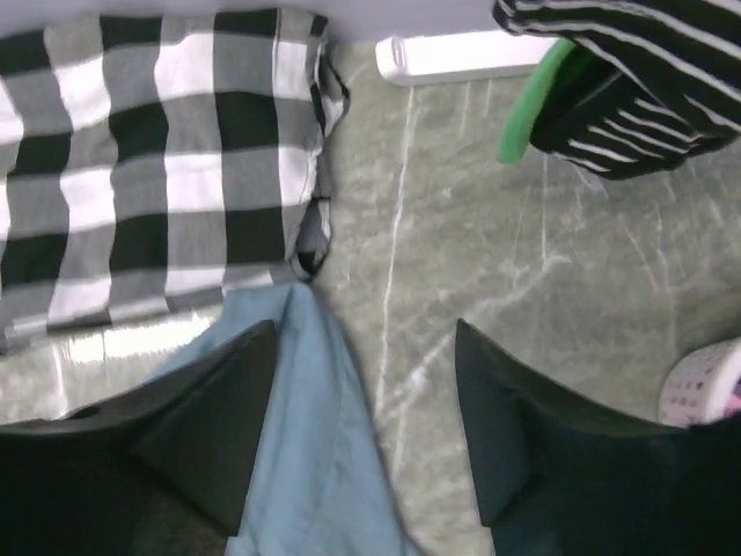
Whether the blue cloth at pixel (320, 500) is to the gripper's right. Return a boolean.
False

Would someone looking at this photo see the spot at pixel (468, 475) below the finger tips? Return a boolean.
True

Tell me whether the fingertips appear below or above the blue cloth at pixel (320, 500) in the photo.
Above

